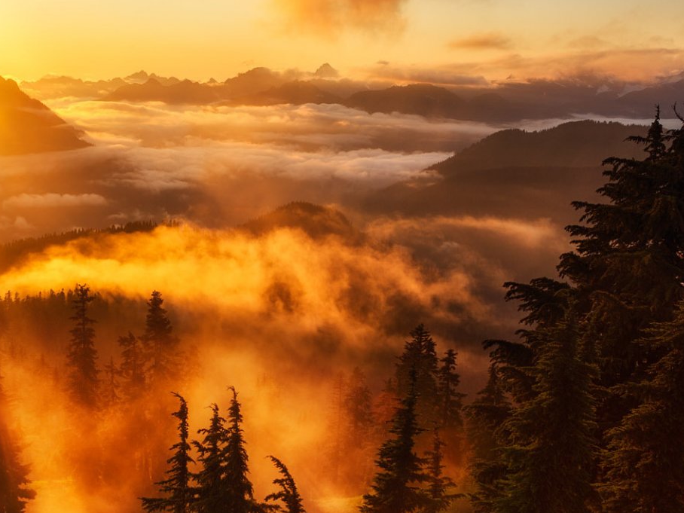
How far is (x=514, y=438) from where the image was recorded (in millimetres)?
20310

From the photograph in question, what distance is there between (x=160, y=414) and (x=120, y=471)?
264 inches

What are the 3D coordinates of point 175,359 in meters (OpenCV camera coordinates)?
(-15.25, 9.46, 61.08)

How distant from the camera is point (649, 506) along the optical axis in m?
19.8

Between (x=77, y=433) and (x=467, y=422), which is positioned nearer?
(x=467, y=422)

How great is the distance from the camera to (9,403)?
4871cm

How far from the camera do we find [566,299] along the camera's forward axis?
79.5 feet

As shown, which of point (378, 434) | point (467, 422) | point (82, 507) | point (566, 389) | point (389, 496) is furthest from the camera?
point (378, 434)

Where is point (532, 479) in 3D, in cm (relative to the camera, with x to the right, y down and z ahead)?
(487, 592, 1925)

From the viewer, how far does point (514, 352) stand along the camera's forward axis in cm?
2362

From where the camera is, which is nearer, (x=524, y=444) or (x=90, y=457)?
(x=524, y=444)

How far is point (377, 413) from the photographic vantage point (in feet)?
238

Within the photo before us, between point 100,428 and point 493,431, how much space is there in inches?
1810

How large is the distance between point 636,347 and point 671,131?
22.9 feet

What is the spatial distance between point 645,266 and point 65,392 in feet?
169

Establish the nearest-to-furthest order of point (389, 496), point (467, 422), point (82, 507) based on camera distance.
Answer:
point (389, 496)
point (467, 422)
point (82, 507)

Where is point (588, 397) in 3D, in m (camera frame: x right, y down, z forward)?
(6.35, 3.78, 19.68)

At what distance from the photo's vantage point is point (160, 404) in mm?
59701

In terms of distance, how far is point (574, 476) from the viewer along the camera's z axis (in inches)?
778

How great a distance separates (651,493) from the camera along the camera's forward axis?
64.9 feet

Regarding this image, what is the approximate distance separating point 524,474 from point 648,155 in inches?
461

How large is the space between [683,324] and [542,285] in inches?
280
